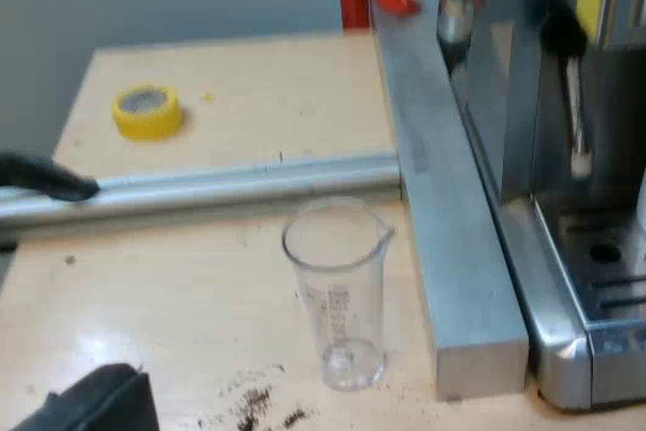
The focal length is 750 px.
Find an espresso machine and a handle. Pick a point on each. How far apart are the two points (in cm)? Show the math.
Espresso machine: pixel (589, 14), depth ≈ 29.8 cm
Handle: pixel (36, 174), depth ≈ 54.8 cm
Difference across the image ≈ 34.2 cm
Depth difference = 54.8 - 29.8 = 25.0 cm
Distance = √(difference across the image² + depth difference²) = √(34.2² + 25.0²) = 42.4 cm
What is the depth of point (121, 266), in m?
0.535
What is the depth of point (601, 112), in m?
0.441
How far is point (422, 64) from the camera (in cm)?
62.3
